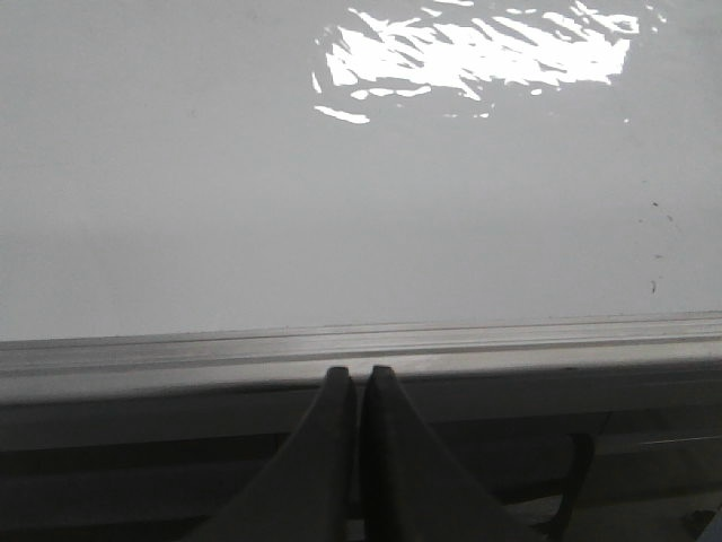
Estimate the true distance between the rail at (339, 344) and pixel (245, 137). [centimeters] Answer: 7.6 centimeters
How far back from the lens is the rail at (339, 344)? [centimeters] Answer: 18.2 centimeters
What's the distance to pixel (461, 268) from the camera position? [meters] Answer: 0.191 meters
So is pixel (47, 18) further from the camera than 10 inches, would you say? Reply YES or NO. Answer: NO
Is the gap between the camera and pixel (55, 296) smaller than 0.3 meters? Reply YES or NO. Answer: YES
